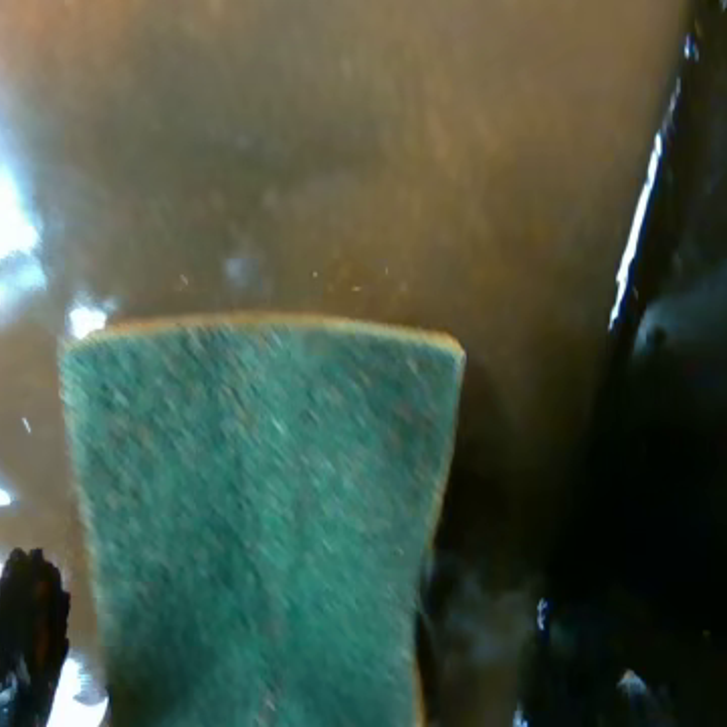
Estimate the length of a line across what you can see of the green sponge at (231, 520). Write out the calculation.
True span ≈ 5.7 cm
Edges: (85, 520), (437, 520)
Span in pixels = 437 - 85 = 352 px
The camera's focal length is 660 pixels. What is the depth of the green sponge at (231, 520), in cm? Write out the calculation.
Depth = focal length * true span / span in pixels = 660 * 5.7 / 352 = 10.7 cm
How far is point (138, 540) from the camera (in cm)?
10.3
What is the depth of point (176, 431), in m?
0.101
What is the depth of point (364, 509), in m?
0.107
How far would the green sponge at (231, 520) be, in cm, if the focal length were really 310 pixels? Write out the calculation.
Depth = focal length * true span / span in pixels = 310 * 5.7 / 352 = 5.0 cm
